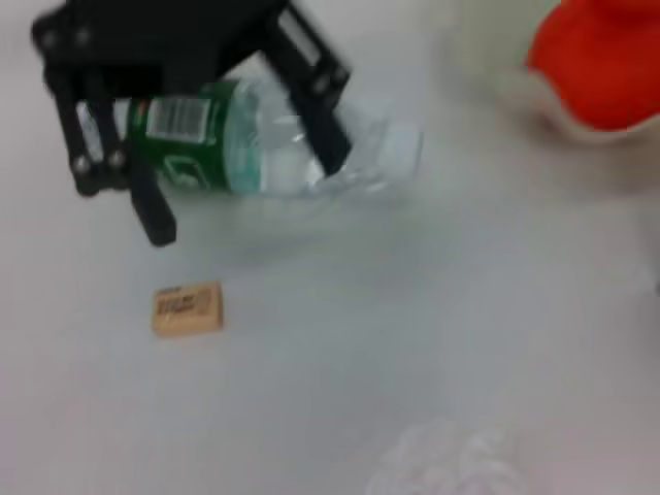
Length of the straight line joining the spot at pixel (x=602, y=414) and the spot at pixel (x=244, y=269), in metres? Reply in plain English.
0.183 meters or so.

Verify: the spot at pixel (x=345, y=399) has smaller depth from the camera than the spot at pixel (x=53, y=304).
Yes

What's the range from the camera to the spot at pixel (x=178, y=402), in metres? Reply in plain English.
Somewhere near 0.289 meters.

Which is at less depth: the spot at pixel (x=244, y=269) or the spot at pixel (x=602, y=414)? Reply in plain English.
Should be the spot at pixel (x=602, y=414).

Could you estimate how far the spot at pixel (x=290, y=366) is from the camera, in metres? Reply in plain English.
Its depth is about 0.295 meters.

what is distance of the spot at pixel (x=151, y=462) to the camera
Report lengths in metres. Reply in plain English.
Close to 0.275 meters.

